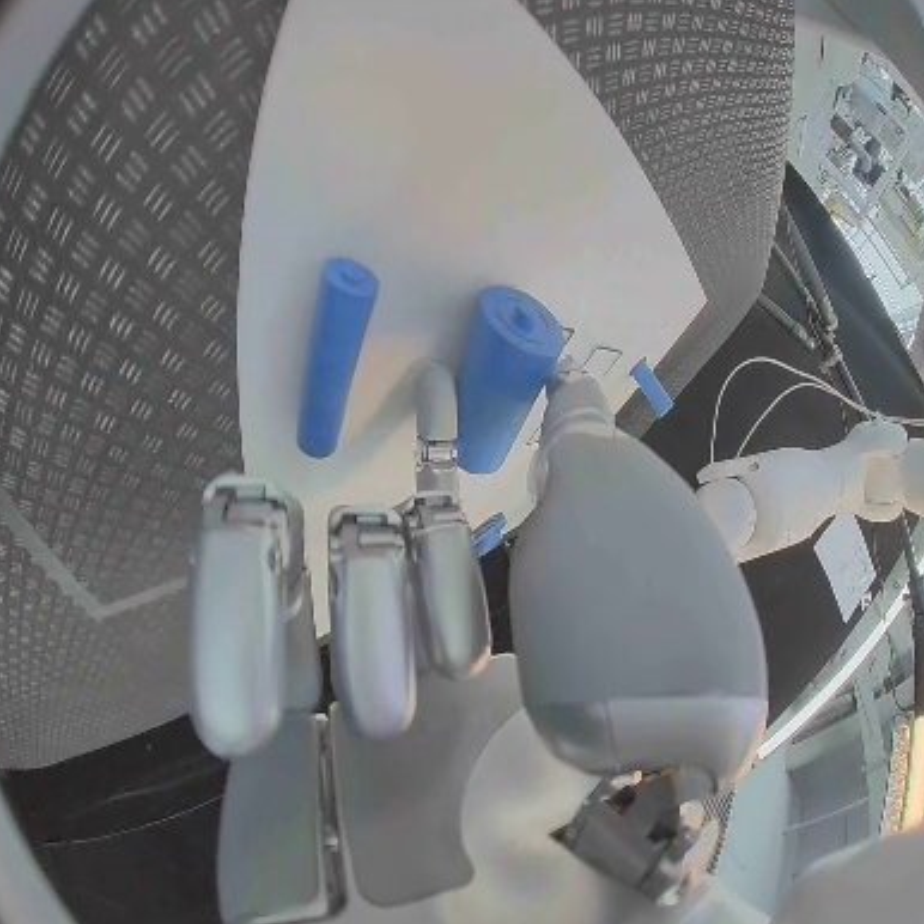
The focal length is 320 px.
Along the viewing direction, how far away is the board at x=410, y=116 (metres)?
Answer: Looks like 0.05m.
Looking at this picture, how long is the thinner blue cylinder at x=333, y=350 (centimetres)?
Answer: I'd put the thinner blue cylinder at x=333, y=350 at 5cm.
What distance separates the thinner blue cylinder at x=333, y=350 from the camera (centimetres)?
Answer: Maybe 7cm.
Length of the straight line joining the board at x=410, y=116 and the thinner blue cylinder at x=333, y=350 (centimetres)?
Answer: ~5cm
